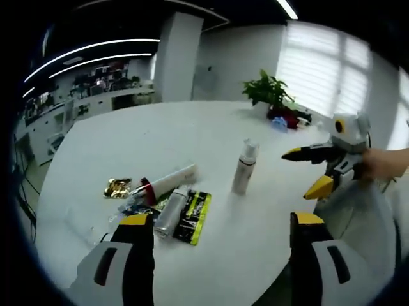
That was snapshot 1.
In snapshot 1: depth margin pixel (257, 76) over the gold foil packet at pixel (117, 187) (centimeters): 194.3
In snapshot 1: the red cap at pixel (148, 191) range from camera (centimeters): 21.7
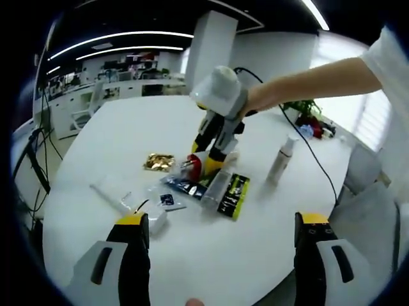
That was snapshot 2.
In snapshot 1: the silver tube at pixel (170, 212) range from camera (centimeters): 18.7
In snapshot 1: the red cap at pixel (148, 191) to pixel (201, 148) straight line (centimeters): 25.2
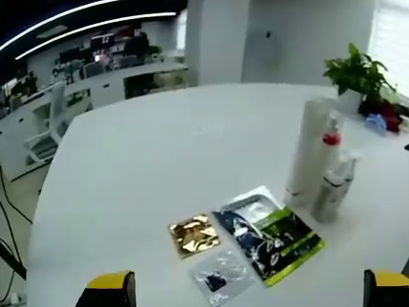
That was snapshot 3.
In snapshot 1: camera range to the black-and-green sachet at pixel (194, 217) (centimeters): 22.2
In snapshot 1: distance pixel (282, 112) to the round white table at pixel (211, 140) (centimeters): 73.7
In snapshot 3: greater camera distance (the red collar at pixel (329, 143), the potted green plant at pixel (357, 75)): potted green plant
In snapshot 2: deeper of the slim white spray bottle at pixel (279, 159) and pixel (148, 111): pixel (148, 111)
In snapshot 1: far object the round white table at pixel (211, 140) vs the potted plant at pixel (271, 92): potted plant
